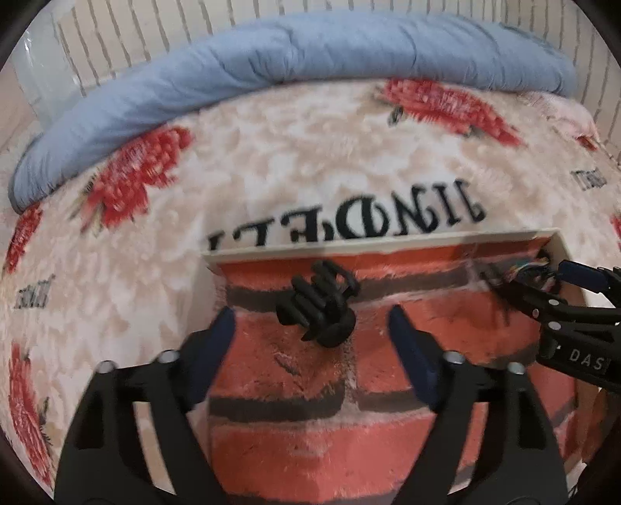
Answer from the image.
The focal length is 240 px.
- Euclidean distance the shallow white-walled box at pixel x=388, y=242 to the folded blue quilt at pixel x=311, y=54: 40.2 centimeters.
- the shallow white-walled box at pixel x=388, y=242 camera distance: 15.5 centimeters.
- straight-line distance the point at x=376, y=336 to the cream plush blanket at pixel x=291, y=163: 19.3 centimeters.
